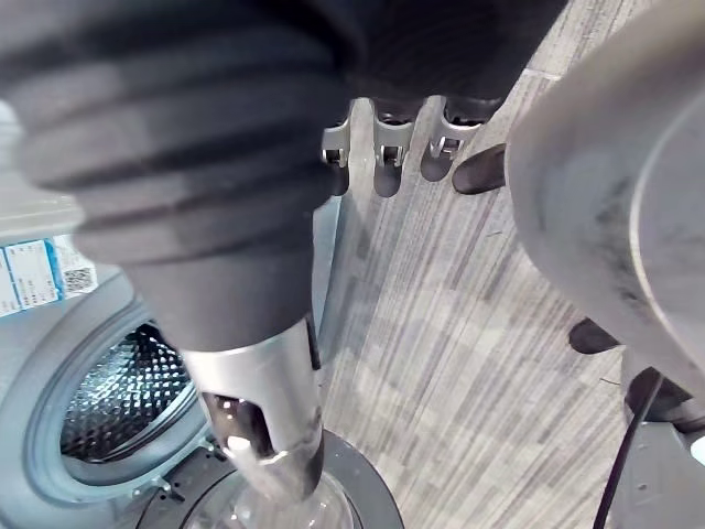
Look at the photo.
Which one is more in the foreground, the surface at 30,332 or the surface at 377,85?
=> the surface at 377,85
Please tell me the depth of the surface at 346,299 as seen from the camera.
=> approx. 32.6in
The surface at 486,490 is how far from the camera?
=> approx. 31.5in
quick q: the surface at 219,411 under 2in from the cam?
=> no
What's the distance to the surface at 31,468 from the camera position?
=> approx. 13.1in
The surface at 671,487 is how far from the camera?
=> approx. 9.1in
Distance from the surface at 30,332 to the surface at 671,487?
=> approx. 20.8in
